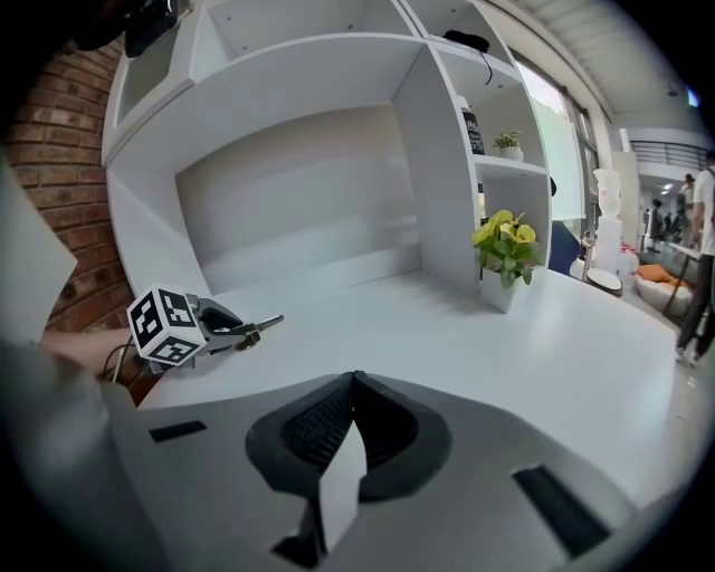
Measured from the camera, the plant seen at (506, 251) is 0.181 m away.
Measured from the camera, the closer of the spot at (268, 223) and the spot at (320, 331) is the spot at (320, 331).
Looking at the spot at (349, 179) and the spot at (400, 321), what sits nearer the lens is the spot at (400, 321).
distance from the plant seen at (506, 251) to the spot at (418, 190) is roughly 0.283 m
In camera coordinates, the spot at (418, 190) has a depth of 0.378 m.
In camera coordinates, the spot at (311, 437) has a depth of 0.063 m.
